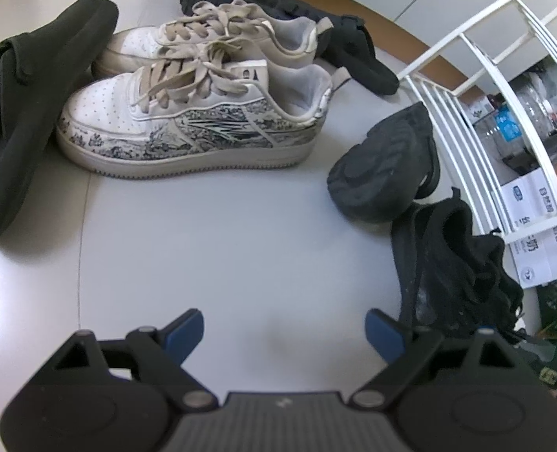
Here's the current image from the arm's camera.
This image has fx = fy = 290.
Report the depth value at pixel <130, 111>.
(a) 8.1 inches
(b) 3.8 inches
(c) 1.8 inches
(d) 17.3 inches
a
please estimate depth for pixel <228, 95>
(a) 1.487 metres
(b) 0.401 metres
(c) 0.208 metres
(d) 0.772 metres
c
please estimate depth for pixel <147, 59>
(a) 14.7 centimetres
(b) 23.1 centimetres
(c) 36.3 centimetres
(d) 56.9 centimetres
b
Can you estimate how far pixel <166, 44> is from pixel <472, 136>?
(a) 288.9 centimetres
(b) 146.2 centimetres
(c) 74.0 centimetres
c
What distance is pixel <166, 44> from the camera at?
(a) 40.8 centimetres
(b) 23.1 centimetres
b
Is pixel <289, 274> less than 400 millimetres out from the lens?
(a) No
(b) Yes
b
